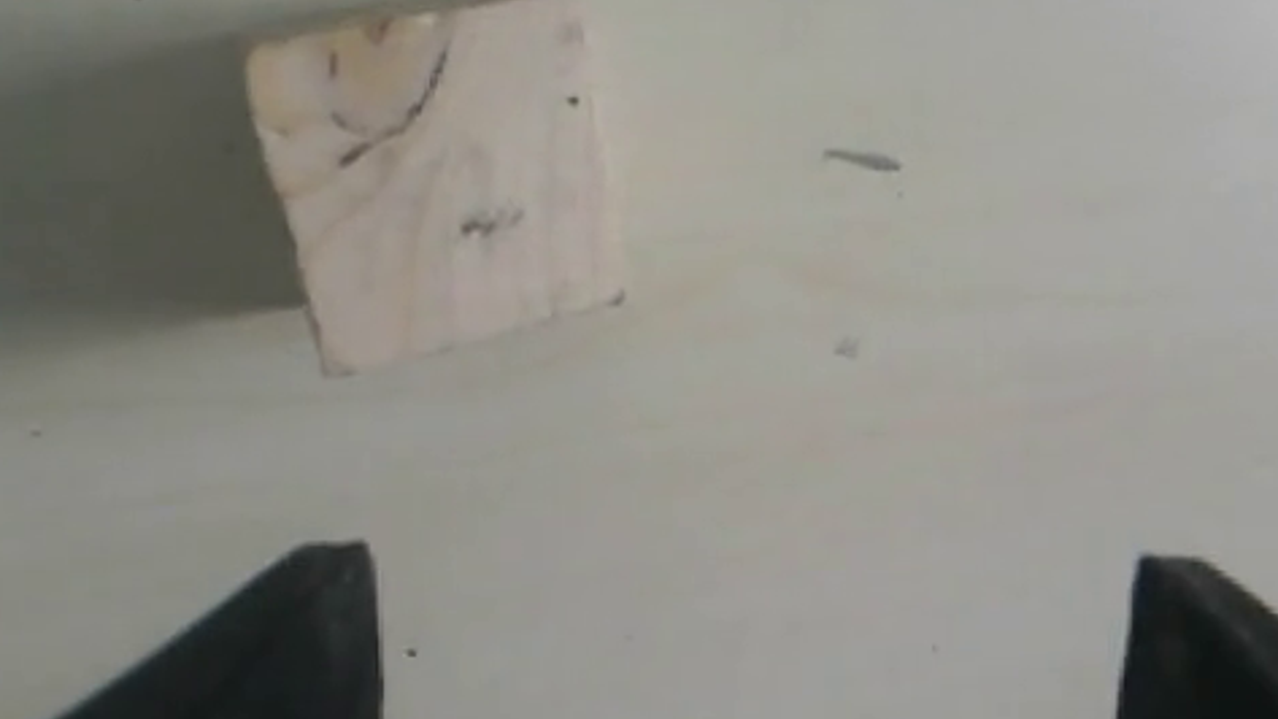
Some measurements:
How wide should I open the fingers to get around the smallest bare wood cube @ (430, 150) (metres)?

Best guess: 0.037 metres.

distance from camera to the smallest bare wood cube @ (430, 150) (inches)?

It's 6.2 inches away.

